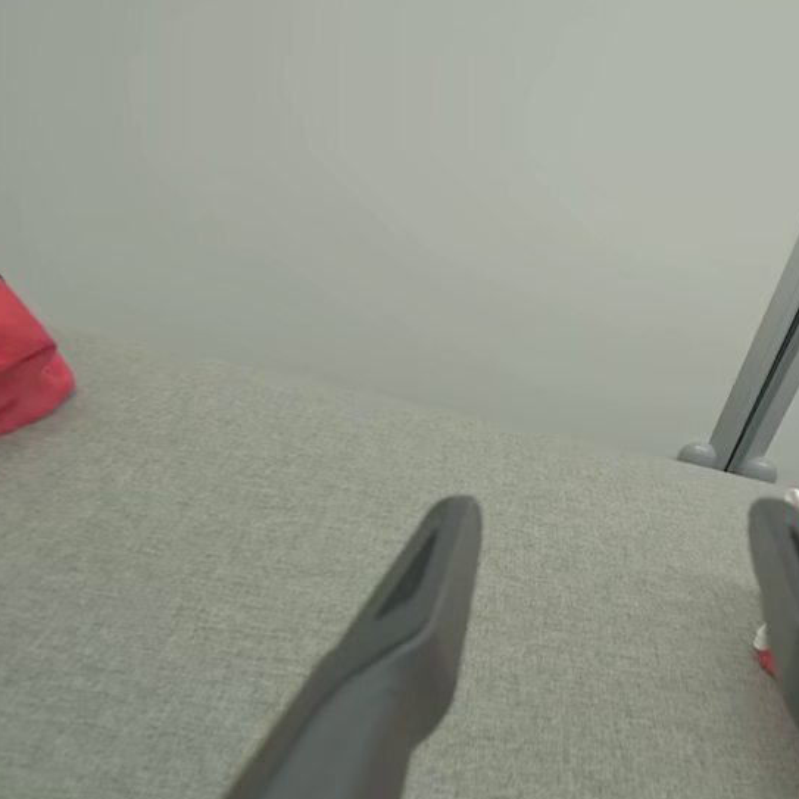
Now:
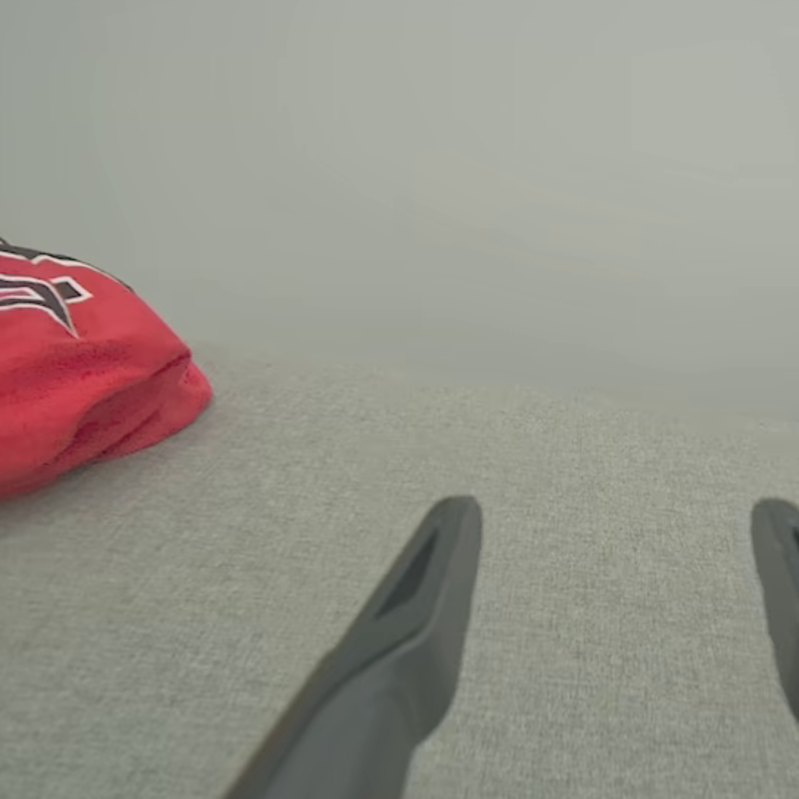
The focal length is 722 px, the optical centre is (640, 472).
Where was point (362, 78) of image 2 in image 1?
[266, 84]
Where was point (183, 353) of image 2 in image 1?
[48, 345]
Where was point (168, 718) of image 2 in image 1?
[1, 697]
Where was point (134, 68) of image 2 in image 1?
[24, 43]
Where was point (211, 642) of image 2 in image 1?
[50, 627]
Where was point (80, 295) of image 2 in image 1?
out of view
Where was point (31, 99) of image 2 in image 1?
out of view
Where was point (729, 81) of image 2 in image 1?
[624, 135]
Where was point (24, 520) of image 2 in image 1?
out of view
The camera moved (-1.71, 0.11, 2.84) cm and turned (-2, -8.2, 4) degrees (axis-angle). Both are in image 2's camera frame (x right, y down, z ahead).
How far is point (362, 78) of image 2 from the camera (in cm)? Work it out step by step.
Match in image 1: (266, 84)
Lens distortion: too large to triangulate
Depth ≈ 54.5 cm
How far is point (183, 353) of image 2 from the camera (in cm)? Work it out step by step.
Match in image 1: (48, 345)
Lens distortion: too large to triangulate
Depth ≈ 26.5 cm
